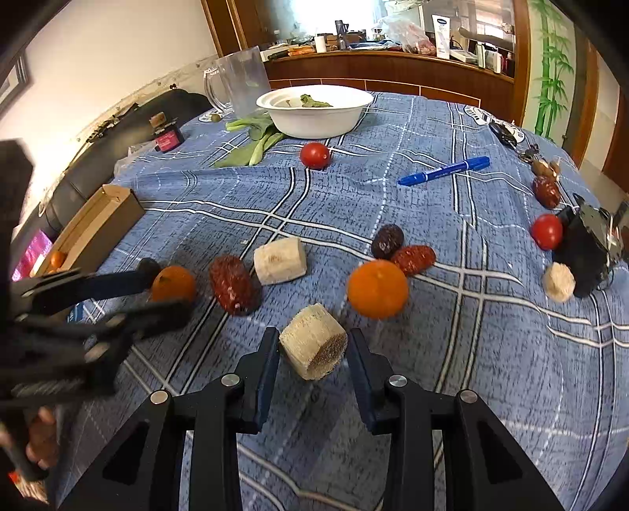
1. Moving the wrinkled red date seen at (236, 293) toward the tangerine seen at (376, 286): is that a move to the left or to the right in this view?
Right.
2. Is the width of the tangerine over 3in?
No.
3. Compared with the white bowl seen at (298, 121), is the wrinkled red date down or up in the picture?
Down.
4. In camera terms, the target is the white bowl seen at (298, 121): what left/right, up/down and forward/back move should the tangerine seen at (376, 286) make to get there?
1.9in to the left, then 7.2in up, then 4.9in forward.
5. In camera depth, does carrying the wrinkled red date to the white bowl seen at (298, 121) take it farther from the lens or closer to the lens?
Farther.
